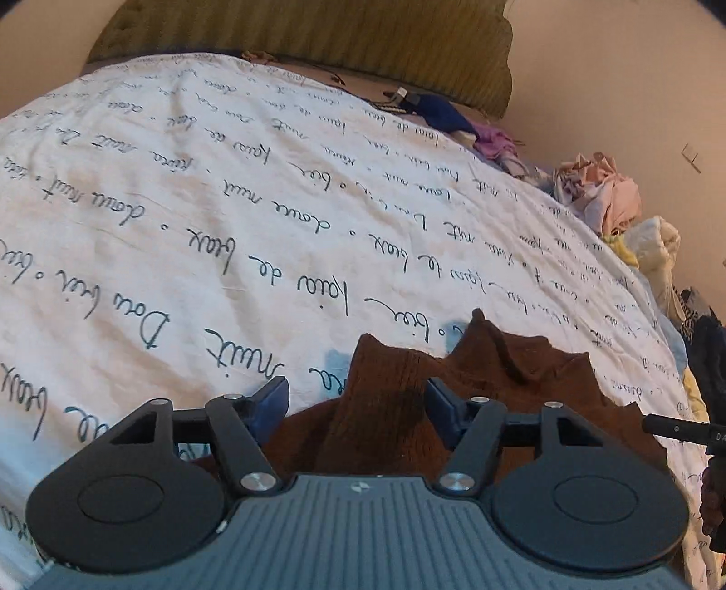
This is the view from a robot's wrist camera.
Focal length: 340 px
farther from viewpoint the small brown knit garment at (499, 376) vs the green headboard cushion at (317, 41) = The green headboard cushion.
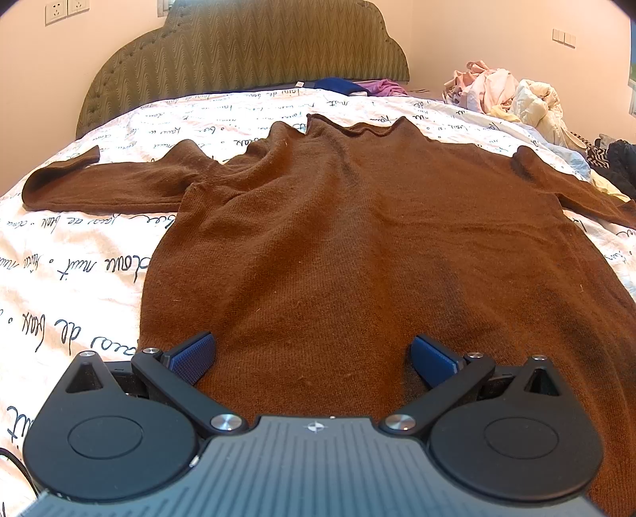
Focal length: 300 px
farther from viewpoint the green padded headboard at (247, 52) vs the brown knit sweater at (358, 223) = The green padded headboard.
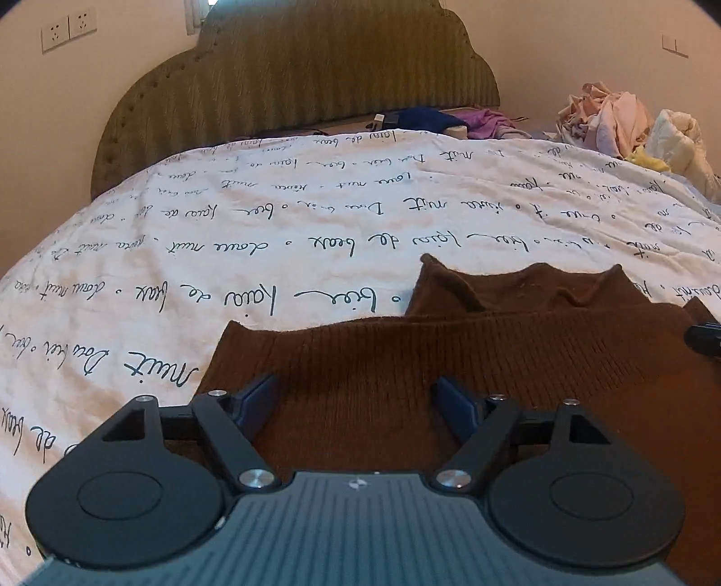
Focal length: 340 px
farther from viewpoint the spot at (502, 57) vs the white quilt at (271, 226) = The spot at (502, 57).
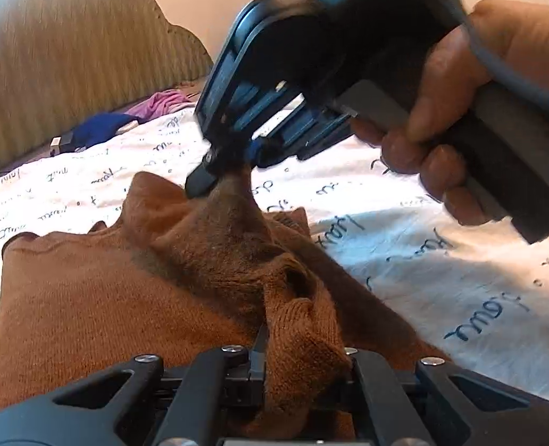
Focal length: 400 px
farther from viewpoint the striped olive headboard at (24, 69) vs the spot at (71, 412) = The striped olive headboard at (24, 69).
